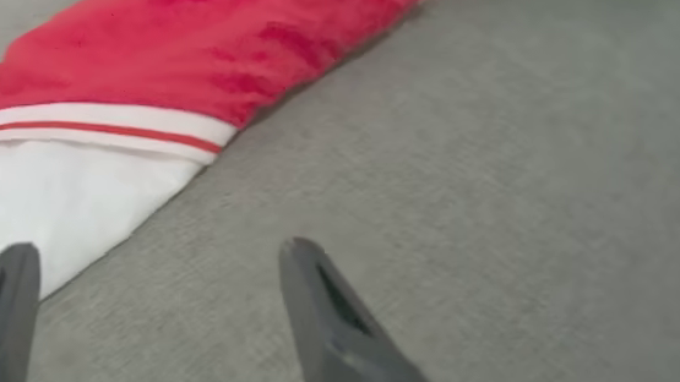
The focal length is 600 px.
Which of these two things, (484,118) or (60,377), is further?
(484,118)

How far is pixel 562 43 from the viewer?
1.021 feet

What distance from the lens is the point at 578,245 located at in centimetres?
23.7

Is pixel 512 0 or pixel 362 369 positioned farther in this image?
pixel 512 0

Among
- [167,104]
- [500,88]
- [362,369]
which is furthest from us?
[500,88]

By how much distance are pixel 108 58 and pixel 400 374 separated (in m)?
0.20

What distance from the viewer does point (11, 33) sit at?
32.0cm

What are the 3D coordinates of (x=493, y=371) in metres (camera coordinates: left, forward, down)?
(-0.044, 0.202, 0.054)

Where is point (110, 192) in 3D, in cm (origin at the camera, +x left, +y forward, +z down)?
(8.1, 20.7, 0.1)

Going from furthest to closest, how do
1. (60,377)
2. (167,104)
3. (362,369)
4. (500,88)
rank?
(500,88) → (167,104) → (60,377) → (362,369)

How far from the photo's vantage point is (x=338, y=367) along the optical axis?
83 mm

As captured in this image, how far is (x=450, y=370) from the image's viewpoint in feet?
0.65

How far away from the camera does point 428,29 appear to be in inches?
12.20

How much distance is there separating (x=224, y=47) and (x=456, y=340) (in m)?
0.14

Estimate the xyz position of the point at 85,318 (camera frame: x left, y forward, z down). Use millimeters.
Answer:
(83, 189, 43)

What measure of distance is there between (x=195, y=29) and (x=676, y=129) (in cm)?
19.7

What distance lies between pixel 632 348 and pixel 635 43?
6.26 inches

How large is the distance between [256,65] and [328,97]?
41 millimetres

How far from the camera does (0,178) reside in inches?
7.69

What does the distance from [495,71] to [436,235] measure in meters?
0.10

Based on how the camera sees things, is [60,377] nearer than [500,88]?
Yes

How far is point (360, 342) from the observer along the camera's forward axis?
0.277 feet

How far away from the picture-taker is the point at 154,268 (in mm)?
205
